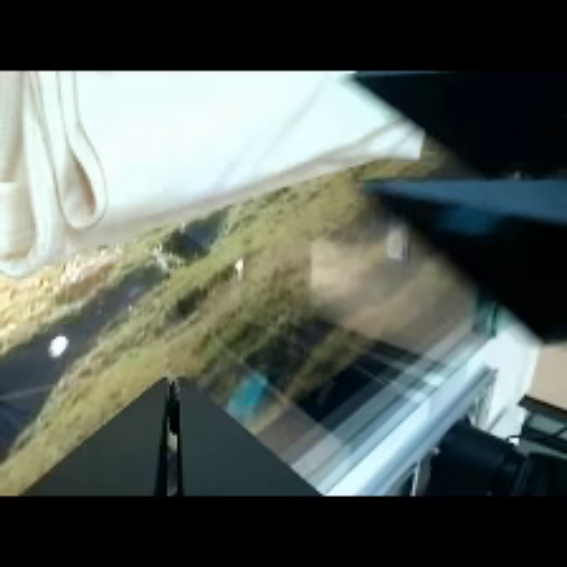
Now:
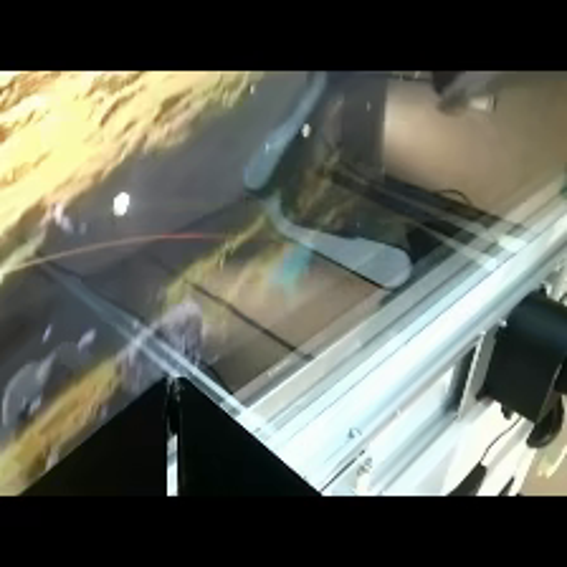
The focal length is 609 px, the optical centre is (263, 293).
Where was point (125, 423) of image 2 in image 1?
on the gripper
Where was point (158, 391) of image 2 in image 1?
on the gripper
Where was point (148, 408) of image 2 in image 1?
on the gripper
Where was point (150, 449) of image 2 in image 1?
on the gripper
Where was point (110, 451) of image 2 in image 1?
on the gripper
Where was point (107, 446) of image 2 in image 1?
on the gripper
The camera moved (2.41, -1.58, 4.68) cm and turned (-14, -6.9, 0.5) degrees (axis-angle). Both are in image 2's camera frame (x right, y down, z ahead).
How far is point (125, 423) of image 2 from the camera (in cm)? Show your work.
In image 1: it moves with the camera, so can't triangulate
Depth by eye ≈ 12.8 cm
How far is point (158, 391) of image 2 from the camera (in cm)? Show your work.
In image 1: it moves with the camera, so can't triangulate
Depth by eye ≈ 15.1 cm
